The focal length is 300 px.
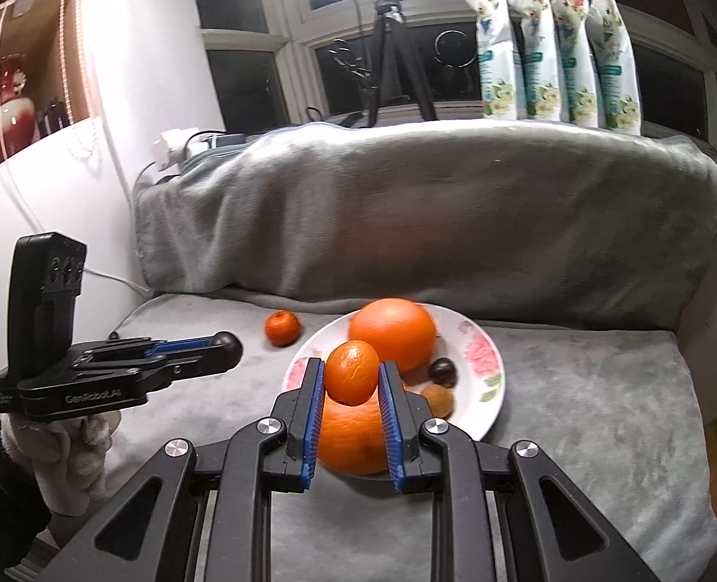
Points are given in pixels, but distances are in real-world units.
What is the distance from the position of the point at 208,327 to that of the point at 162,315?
0.442ft

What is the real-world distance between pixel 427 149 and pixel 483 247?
0.10 metres

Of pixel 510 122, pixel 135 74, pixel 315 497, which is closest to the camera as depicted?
pixel 315 497

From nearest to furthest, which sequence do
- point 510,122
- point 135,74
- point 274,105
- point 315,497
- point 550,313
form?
point 315,497, point 510,122, point 550,313, point 135,74, point 274,105

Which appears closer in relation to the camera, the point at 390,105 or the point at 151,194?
the point at 151,194

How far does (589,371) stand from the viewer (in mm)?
207

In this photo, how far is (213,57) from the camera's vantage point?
23.27 inches

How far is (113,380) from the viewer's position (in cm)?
10.8

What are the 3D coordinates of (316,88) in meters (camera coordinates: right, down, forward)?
(-0.144, -0.733, 0.907)

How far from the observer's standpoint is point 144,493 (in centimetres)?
4.6

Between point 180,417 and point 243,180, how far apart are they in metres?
0.27

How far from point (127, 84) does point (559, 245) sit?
2.430ft

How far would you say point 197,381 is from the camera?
30.0 cm

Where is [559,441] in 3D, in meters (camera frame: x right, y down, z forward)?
(0.153, 0.113, 0.170)

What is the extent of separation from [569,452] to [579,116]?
401 millimetres

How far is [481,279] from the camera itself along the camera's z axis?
0.28m

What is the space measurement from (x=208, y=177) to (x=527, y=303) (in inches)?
15.49

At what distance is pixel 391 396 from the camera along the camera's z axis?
9.7 cm

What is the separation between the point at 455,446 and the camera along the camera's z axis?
0.228 ft

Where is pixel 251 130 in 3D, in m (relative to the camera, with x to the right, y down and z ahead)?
(-0.332, -0.506, 0.812)

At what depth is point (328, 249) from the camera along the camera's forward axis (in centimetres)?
31.3

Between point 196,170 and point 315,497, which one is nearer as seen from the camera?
point 315,497
